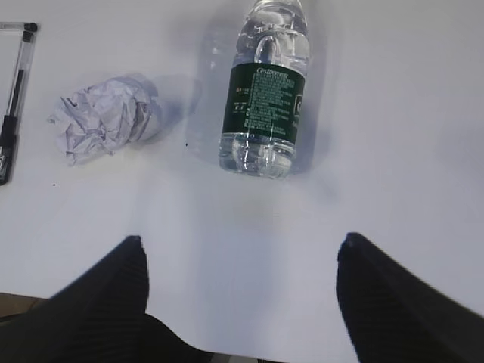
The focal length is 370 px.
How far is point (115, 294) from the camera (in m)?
0.093
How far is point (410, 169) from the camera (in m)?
0.311
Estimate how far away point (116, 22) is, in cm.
35.3
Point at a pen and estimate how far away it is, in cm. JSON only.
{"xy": [10, 119], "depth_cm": 35.0}
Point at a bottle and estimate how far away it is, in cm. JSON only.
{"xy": [261, 121], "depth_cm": 27.1}
